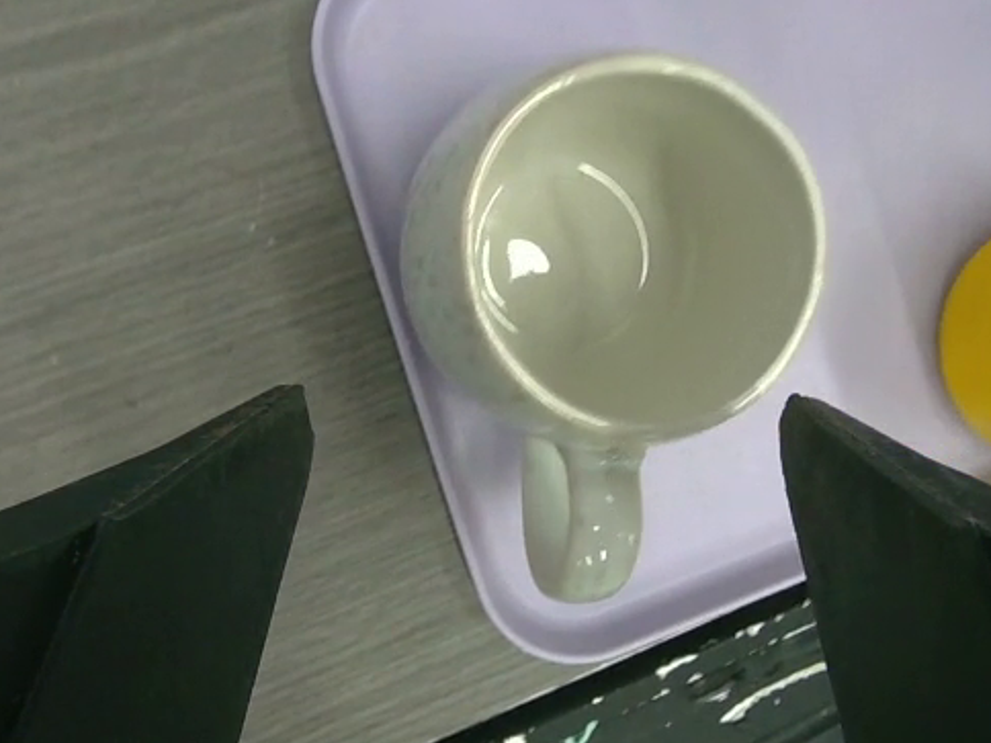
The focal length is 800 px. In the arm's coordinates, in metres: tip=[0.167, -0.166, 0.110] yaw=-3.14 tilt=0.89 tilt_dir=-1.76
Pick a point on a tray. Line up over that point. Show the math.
Tray: at (961, 3)
Spot straight below the gripper: (531, 398)
Error right in the picture ≈ 0.166 m
Error up in the picture ≈ 0.124 m
Picture right, in the arm's axes = (cos(yaw), sin(yaw)) = (cos(-3.14), sin(-3.14)) = (-1.000, -0.002)
Picture up, in the arm's axes = (-sin(yaw), cos(yaw)) = (0.002, -1.000)
Move = error right × picture right + error up × picture up = 0.166 × (-1.000, -0.002) + 0.124 × (0.002, -1.000) = (-0.166, -0.124) m
Goal = tip + move = (0.167, -0.166) + (-0.166, -0.124) = (0.001, -0.290) m
Length of the move = √((-0.166)² + (-0.124)²) = 0.207 m
Lined up to begin with (within 0.02 m)? 0.207 ≥ 0.02, so no
